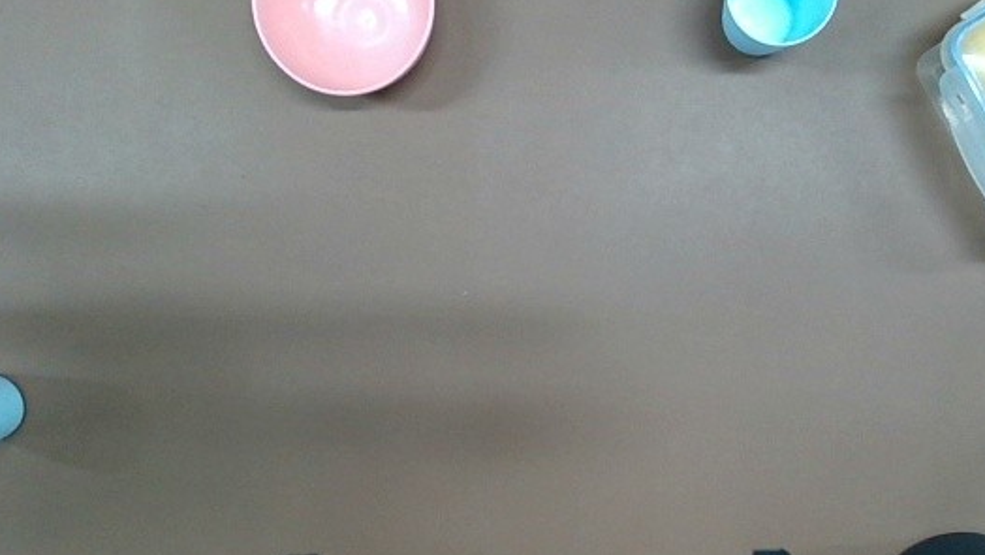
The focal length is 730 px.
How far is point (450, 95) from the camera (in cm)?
59.0
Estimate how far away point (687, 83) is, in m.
0.585
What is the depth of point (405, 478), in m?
0.629
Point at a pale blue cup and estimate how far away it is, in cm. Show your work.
Position in the image: (2, 396)
Opposite edges: (3, 379), (3, 437)
Size in pixels = 437 - 379 = 58 px
Real size: about 4.9 cm
Depth = focal length * real size / size in pixels = 730 * 4.9 / 58 = 61.7 cm
